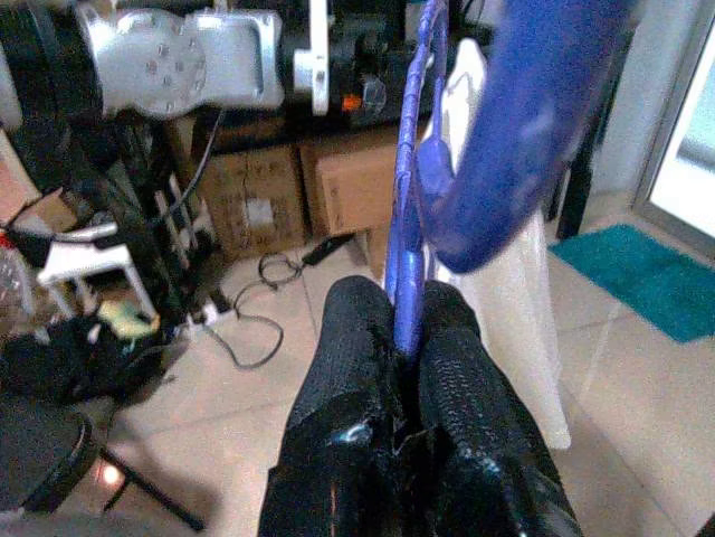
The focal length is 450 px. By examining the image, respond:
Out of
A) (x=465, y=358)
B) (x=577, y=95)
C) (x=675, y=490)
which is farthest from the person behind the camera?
(x=675, y=490)

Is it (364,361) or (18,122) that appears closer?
(364,361)

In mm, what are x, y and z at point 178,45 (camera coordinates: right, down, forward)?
(-107, -131, 266)

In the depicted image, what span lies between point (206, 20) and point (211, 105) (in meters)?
0.05

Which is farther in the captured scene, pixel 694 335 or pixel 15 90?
pixel 694 335

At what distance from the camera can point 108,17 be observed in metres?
0.25

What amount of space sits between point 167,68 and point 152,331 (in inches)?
43.68

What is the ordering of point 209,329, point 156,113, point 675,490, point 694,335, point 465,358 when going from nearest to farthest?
point 465,358 < point 156,113 < point 675,490 < point 694,335 < point 209,329

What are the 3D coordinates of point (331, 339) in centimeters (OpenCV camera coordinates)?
(-0.4, 1.2, 7.3)

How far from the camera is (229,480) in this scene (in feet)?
3.11

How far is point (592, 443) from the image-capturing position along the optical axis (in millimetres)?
944

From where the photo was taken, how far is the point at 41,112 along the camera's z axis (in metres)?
0.25

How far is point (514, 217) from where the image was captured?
0.06 metres

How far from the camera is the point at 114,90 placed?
0.26 metres

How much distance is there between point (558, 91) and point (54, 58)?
0.908 feet

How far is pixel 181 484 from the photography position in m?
0.95

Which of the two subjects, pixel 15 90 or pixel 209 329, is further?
pixel 209 329

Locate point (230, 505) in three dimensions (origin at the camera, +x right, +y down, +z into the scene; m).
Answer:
(-0.259, 0.484, 0.911)

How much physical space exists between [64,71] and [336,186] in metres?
1.02

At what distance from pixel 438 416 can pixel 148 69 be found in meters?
0.28

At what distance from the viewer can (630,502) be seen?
34.08 inches

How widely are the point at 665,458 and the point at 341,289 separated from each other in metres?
1.11

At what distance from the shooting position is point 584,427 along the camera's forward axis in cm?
96.8
